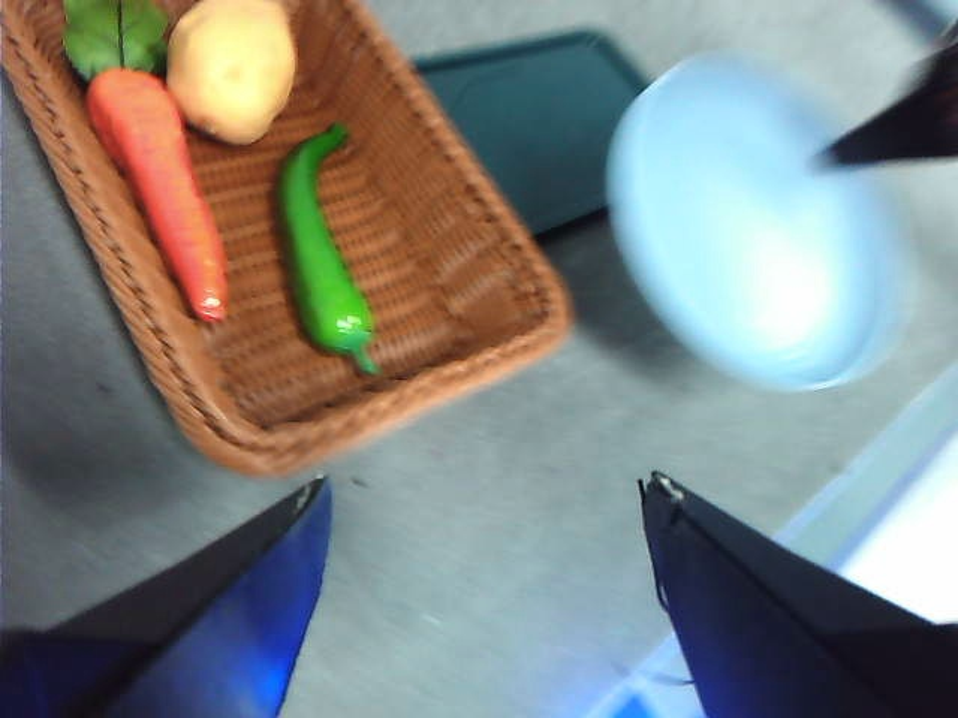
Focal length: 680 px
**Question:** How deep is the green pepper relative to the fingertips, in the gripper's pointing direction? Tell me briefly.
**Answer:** Around 23.2 cm to go.

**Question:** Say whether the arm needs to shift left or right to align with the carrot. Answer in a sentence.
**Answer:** I'm going with left.

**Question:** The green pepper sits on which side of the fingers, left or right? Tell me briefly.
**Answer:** Left for the green pepper.

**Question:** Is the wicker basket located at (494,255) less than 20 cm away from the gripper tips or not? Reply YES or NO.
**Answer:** NO

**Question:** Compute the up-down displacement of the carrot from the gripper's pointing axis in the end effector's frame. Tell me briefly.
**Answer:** Around 5.0 cm up, I think.

